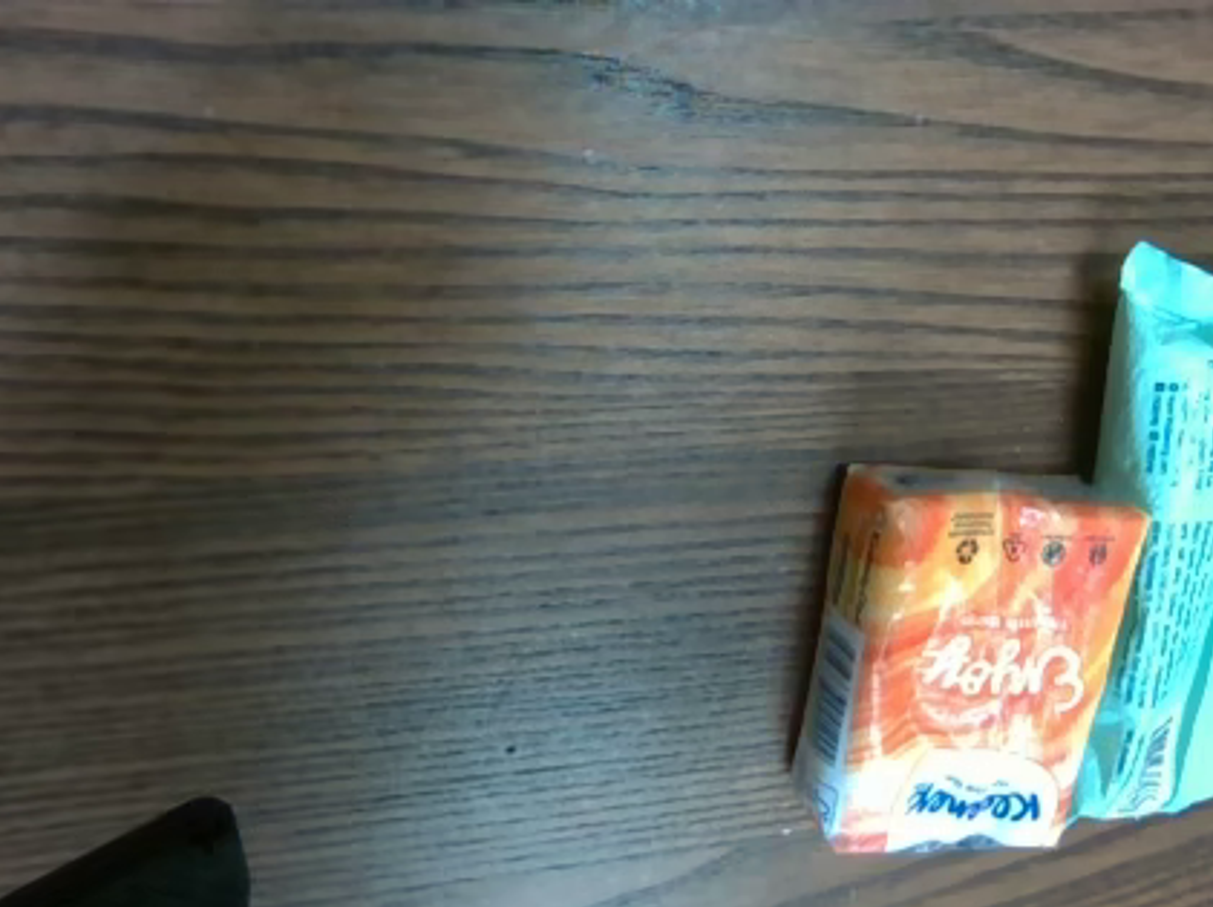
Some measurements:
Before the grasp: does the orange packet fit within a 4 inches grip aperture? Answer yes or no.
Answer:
yes
